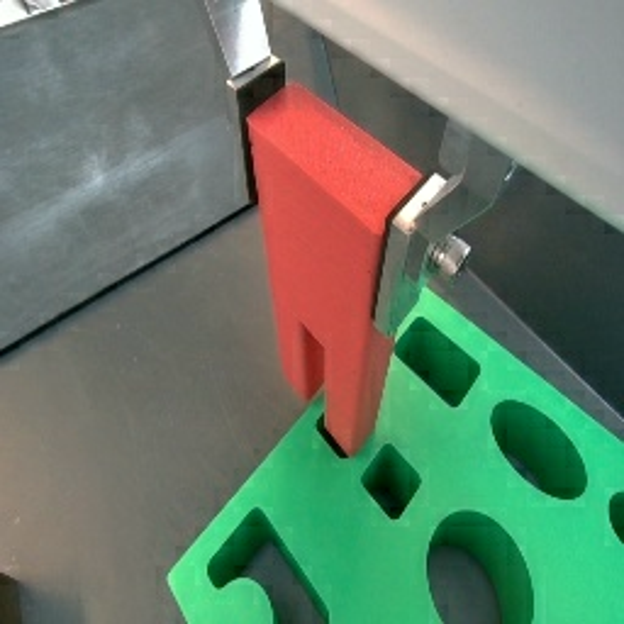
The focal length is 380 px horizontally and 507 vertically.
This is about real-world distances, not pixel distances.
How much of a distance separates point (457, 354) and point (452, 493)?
0.081 m

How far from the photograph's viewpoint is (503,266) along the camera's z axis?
1.095 feet

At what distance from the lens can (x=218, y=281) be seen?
0.382m

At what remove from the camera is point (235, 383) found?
32.2 centimetres

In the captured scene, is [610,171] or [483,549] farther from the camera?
[483,549]

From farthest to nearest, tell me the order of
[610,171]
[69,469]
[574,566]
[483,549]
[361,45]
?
[69,469] → [483,549] → [574,566] → [361,45] → [610,171]

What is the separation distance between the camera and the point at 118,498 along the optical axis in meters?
0.281

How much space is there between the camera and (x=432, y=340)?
0.937ft

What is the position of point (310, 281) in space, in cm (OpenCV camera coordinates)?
(0.2, -0.9, 15.5)

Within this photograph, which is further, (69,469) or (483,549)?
(69,469)

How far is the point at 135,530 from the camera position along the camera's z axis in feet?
0.883

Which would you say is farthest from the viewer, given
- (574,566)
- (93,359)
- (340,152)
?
(93,359)

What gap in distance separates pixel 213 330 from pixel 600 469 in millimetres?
294

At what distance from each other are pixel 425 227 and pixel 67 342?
1.191ft

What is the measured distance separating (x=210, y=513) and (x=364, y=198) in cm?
22.3

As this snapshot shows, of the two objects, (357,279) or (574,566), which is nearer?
(357,279)

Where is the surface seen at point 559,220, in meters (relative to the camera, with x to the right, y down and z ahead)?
(0.192, -0.052, 0.284)

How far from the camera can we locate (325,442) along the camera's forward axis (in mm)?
239

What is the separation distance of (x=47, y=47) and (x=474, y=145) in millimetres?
440

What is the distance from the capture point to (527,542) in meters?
0.203

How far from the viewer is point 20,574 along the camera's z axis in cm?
26.0

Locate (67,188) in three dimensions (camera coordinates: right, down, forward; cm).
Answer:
(-23.4, -9.1, 37.1)

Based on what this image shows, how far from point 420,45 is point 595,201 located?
0.038 metres
